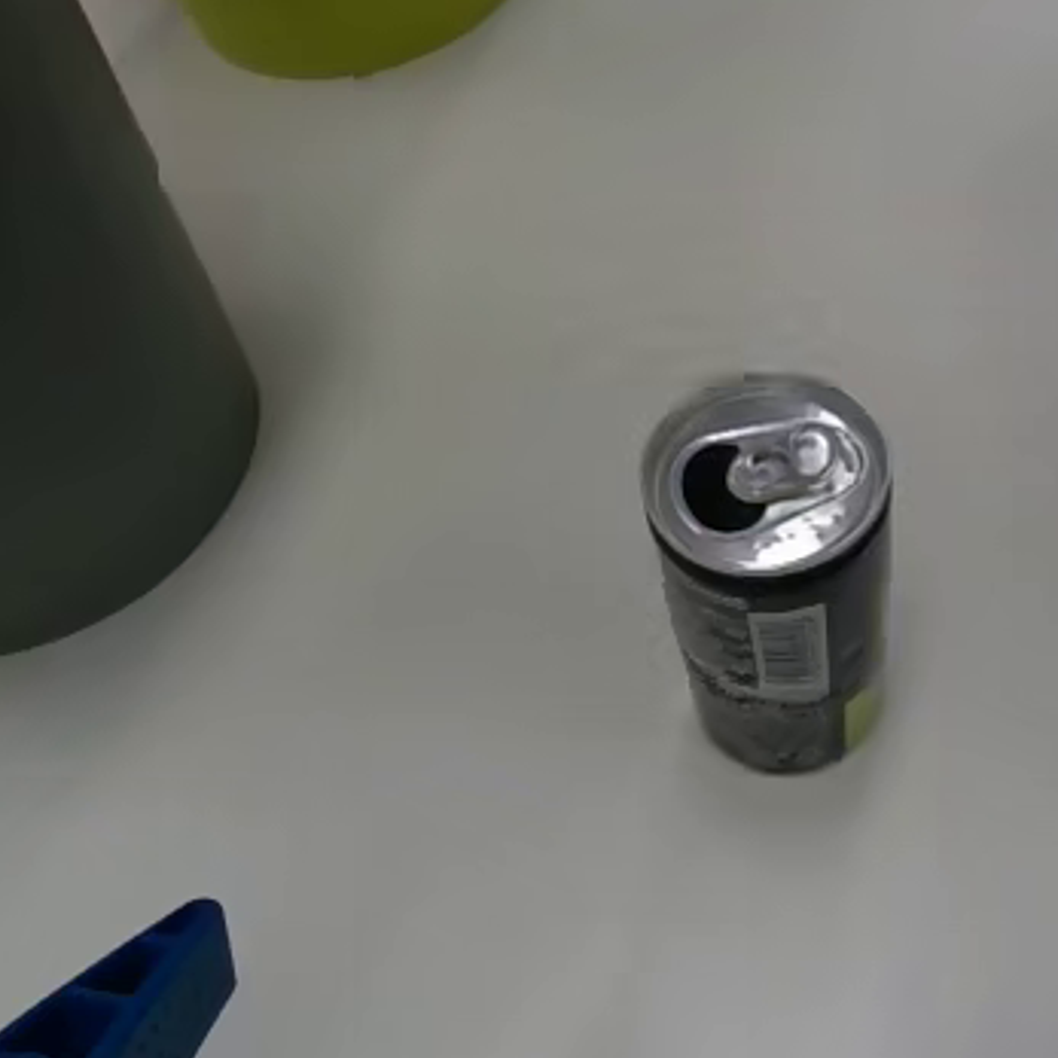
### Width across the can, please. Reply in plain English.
About 50 millimetres.

